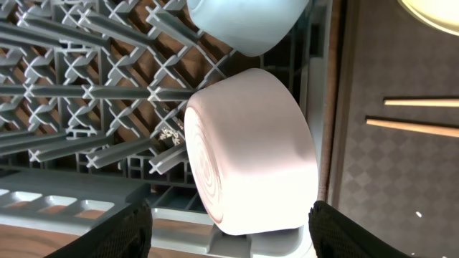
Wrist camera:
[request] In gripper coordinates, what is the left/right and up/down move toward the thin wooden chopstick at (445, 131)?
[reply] Move 19.5 centimetres right and 2.2 centimetres down.
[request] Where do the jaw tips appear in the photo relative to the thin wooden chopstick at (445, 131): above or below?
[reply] The jaw tips appear below the thin wooden chopstick at (445, 131) in the photo.
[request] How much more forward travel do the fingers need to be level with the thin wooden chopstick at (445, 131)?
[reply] Estimated 11.6 centimetres.
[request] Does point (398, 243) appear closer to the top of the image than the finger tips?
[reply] No.
